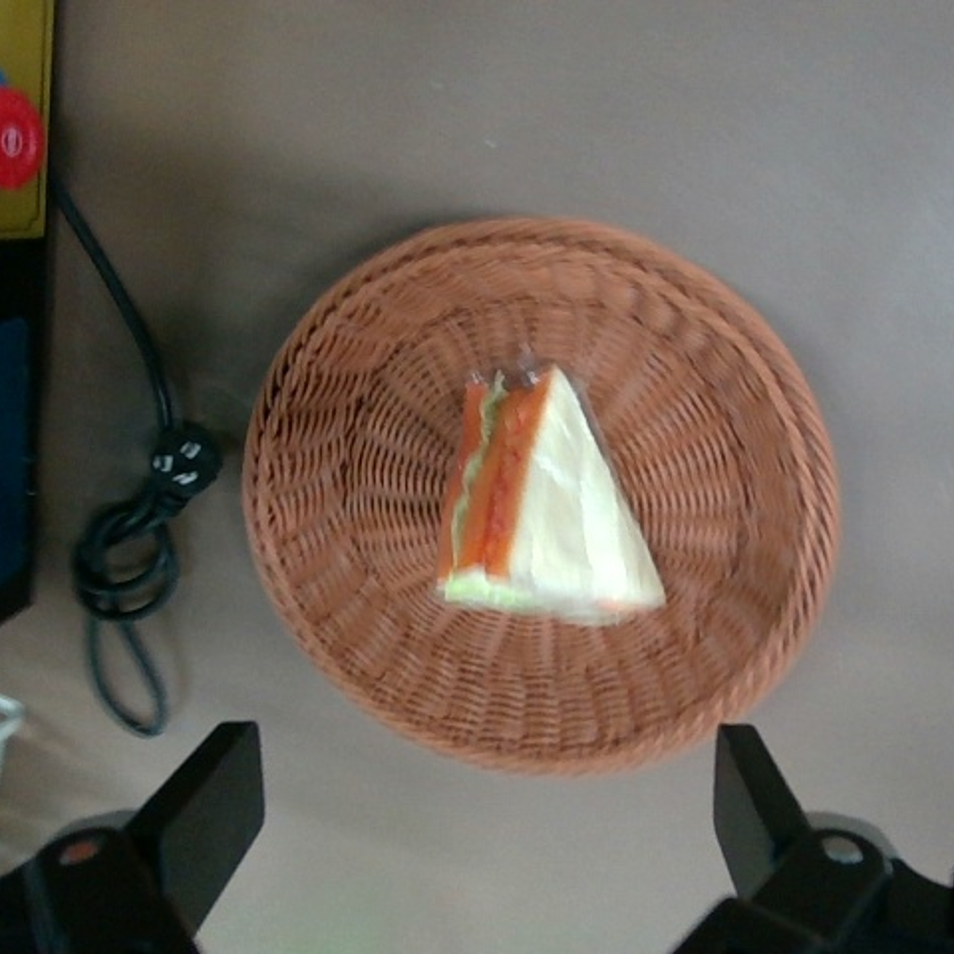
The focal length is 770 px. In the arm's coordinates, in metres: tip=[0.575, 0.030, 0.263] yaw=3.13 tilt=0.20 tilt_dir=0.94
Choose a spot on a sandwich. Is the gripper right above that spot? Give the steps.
Sandwich: at (551, 507)
Spot straight below the gripper: (570, 470)
Offset right in the image ≈ -0.007 m
Offset up in the image ≈ -0.011 m
Image right, in the arm's axes = (cos(yaw), sin(yaw)) = (cos(3.13), sin(3.13)) = (-1.000, 0.012)
Image up, in the arm's axes = (-sin(yaw), cos(yaw)) = (-0.012, -1.000)
Move = offset right × image right + offset up × image up = -0.007 × (-1.000, 0.012) + (-0.011) × (-0.012, -1.000) = (0.007, 0.011) m
Target = tip + move = (0.575, 0.030) + (0.007, 0.011) = (0.582, 0.041) m
Length of the move = √(0.007² + 0.011²) = 0.013 m
Lined up (within 0.02 m)? 0.013 < 0.02, so yes
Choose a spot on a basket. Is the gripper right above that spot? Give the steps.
Basket: at (706, 380)
Spot straight below the gripper: (570, 470)
Offset right in the image ≈ 0.062 m
Offset up in the image ≈ 0.029 m
Image right, in the arm's axes = (cos(yaw), sin(yaw)) = (cos(3.13), sin(3.13)) = (-1.000, 0.012)
Image up, in the arm's axes = (-sin(yaw), cos(yaw)) = (-0.012, -1.000)
Move = offset right × image right + offset up × image up = 0.062 × (-1.000, 0.012) + 0.029 × (-0.012, -1.000) = (-0.062, -0.028) m
Target = tip + move = (0.575, 0.030) + (-0.062, -0.028) = (0.513, 0.002) m
Length of the move = √((-0.062)² + (-0.028)²) = 0.068 m
Lined up (within 0.02 m)? 0.068 ≥ 0.02, so no
